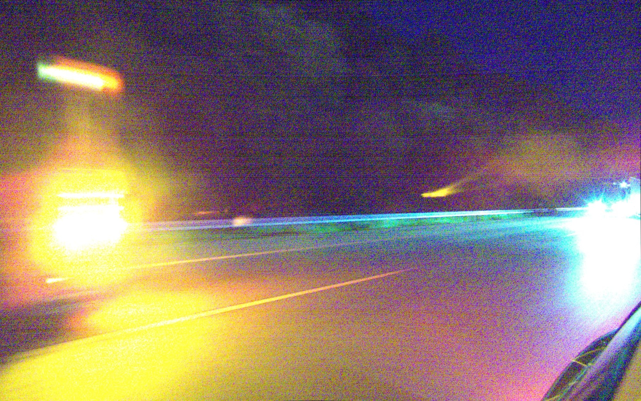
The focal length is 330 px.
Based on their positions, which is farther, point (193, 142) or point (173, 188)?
point (193, 142)

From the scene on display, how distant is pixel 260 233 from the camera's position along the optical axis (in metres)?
14.3

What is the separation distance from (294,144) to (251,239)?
11.5m

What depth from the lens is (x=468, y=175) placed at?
33.7 m

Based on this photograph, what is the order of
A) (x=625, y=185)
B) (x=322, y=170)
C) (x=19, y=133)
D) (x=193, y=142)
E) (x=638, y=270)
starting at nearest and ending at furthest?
1. (x=19, y=133)
2. (x=638, y=270)
3. (x=193, y=142)
4. (x=322, y=170)
5. (x=625, y=185)

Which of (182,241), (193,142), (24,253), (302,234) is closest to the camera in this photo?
(24,253)

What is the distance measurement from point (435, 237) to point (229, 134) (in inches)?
502

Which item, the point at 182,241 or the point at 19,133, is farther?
the point at 182,241

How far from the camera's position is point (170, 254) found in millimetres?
9012

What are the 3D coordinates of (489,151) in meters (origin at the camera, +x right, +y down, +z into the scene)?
(24.22, -6.01, 46.38)

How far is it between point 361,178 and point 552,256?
15.7 metres

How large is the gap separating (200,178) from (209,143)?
3.36 meters

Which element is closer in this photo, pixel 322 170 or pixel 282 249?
pixel 282 249

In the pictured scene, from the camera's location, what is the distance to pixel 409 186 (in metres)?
29.0

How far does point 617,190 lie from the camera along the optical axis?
33946mm

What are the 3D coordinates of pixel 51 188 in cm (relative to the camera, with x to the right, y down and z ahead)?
(-372, -11, 466)

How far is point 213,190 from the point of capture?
49.3 feet

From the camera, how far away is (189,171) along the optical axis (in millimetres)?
15023

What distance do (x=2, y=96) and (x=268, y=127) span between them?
18.8 metres

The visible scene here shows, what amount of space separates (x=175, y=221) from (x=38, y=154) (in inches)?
281

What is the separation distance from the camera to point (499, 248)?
34.3ft

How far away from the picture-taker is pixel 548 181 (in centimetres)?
4829

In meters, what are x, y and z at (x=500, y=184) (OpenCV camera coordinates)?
(23.74, -1.49, 42.68)
